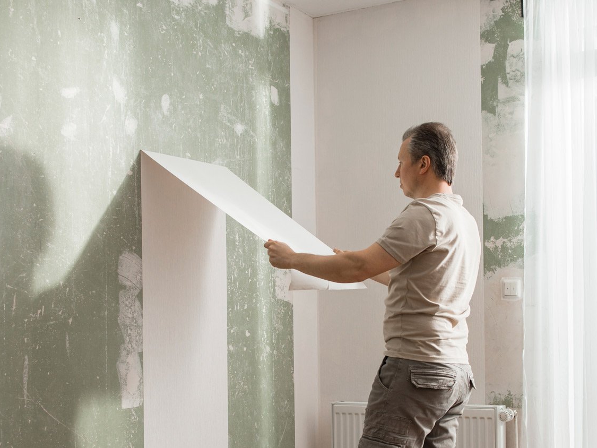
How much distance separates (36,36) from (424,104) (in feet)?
6.51

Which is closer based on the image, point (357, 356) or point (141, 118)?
point (141, 118)

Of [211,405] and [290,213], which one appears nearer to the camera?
[211,405]

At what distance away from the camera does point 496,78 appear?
10.6 ft

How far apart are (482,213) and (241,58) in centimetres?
132

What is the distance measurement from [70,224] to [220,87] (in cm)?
101

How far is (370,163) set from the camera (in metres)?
3.49

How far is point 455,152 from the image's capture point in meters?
2.22

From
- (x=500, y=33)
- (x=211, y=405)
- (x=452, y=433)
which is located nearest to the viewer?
(x=452, y=433)

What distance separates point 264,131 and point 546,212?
129 centimetres

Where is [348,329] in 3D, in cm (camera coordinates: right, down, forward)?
(25, 54, 349)

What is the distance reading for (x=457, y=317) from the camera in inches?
81.9

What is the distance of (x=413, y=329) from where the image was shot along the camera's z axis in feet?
6.62

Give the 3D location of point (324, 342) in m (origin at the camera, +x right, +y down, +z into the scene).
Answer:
(0.13, 0.61, 3.54)

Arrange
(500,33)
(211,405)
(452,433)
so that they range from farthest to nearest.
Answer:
(500,33) > (211,405) > (452,433)

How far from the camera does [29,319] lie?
6.25 ft

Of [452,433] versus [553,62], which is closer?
[452,433]

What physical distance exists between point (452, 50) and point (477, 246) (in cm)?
145

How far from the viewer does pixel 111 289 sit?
7.23 ft

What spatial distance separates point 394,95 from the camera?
345cm

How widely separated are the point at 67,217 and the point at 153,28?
0.81m

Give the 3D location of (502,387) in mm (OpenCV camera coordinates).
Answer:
(930, 747, 3181)

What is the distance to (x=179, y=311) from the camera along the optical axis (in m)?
2.50
